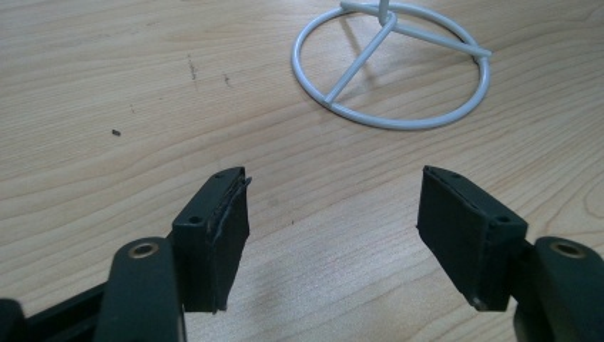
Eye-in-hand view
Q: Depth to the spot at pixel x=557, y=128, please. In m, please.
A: 0.186
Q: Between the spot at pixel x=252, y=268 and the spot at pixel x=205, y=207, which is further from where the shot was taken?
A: spot at pixel x=252, y=268
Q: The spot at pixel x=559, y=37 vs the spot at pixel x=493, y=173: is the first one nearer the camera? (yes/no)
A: no
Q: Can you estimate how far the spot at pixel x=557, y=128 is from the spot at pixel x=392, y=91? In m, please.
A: 0.101
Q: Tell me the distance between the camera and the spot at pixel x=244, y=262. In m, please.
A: 0.143
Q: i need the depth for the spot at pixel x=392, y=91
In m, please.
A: 0.204
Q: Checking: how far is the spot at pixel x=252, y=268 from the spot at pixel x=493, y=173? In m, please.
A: 0.138
